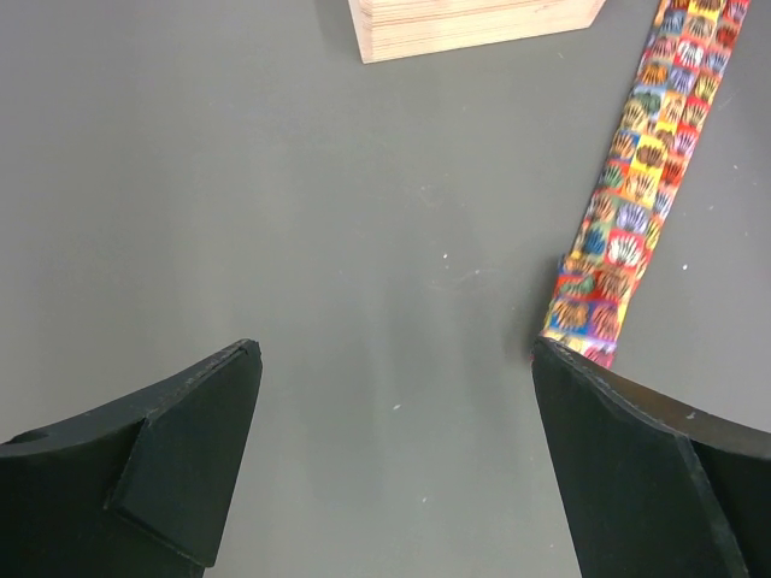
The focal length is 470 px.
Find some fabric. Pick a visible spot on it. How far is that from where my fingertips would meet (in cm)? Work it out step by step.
Where the fingertips would meet: pixel (394, 350), depth: about 14.9 cm
Fabric: pixel (694, 33), depth: about 31.9 cm
Ahead = object depth - fingertip depth = 31.9 - 14.9 = 17.0 cm
Right of the fingertips: about 20.7 cm
Down from the fingertips: about -19.5 cm
Straight-line distance = sqrt(ahead^2 + right^2 + down^2) = sqrt(17.0^2 + 20.7^2 + (-19.5)^2) = 33.1 cm
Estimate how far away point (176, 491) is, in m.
0.10
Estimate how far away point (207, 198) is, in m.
0.29
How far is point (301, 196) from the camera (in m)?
0.29
